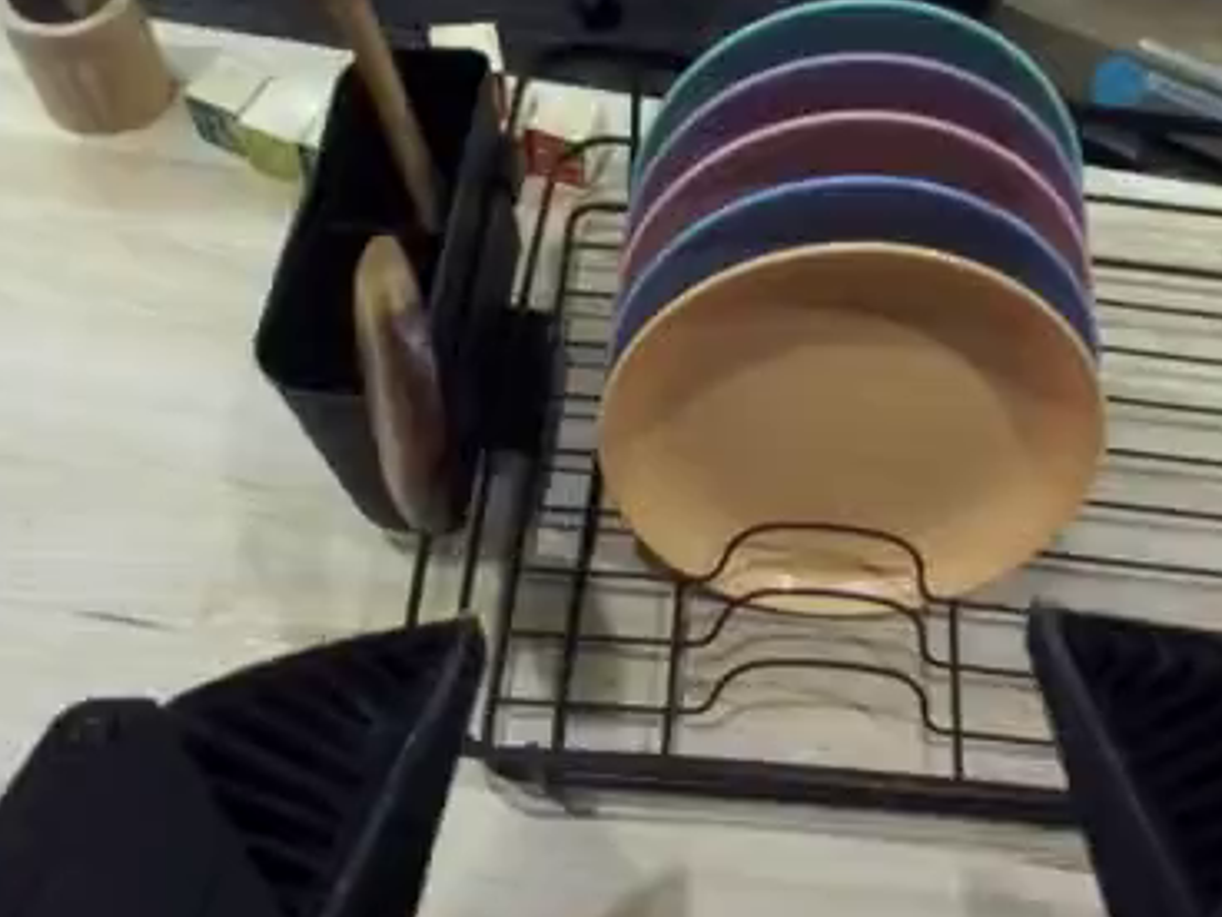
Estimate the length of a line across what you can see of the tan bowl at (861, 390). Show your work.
Actual span: about 17.4 cm
Opposite edges: (602, 468), (1097, 385)
Apparent span = sqrt((1097 - 602)^2 + (468 - 385)^2) = 502 px
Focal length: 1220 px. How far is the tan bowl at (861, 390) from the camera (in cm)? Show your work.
Depth = focal length * actual span / apparent span = 1220 * 17.4 / 502 = 42.3 cm
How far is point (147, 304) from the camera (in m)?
0.54
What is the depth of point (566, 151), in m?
0.57
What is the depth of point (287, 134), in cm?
55.3
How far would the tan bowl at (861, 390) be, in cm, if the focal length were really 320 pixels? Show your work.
Depth = focal length * actual span / apparent span = 320 * 17.4 / 502 = 11.1 cm
